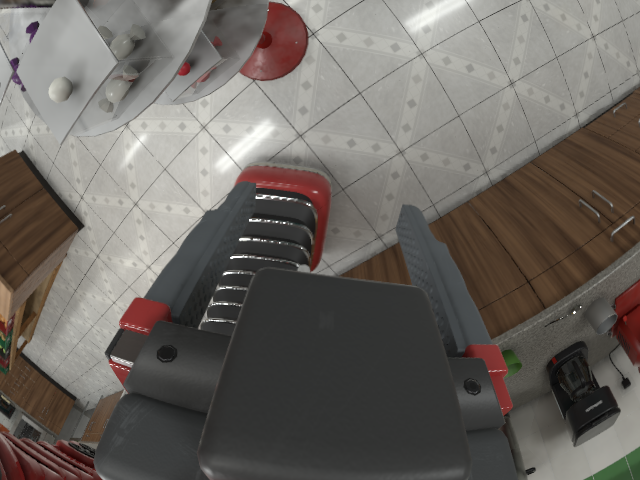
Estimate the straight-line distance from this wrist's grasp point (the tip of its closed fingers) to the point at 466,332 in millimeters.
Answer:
104

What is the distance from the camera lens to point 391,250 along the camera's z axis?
1.505 meters

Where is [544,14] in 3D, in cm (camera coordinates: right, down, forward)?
(109.5, -109.9, 89.6)

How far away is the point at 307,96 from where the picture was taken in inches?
49.38

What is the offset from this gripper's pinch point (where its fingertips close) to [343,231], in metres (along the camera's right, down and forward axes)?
(0.121, -0.027, 1.451)

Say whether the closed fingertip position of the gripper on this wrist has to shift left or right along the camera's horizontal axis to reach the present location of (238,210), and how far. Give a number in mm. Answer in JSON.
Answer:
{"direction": "left", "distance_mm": 41}

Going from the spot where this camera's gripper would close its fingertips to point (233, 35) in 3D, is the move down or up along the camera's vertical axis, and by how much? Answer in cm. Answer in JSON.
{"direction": "up", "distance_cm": 35.2}

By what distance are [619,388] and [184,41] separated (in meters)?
1.666

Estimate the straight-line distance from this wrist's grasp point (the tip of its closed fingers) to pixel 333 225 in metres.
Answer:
1.437

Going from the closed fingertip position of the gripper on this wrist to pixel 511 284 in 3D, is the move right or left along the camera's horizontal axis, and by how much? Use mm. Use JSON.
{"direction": "right", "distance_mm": 648}

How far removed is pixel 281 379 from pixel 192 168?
5.316 feet

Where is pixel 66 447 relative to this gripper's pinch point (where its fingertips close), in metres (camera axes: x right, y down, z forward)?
(-0.323, 0.279, 0.053)

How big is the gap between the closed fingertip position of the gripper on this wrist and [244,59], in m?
0.459

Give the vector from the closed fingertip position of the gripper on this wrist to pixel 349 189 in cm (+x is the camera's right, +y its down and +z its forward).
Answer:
(14.2, -23.2, 132.1)

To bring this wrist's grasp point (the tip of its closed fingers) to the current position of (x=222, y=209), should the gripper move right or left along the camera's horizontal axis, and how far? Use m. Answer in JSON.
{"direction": "left", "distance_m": 0.048}

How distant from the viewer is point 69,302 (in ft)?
7.149

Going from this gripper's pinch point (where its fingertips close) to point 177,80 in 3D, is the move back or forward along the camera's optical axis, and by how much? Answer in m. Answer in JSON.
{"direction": "forward", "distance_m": 0.235}

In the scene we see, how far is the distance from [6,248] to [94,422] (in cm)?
302.7

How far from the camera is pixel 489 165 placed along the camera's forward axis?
136.1 cm

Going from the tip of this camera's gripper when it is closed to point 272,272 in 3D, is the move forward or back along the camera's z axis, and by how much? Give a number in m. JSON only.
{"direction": "back", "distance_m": 0.118}
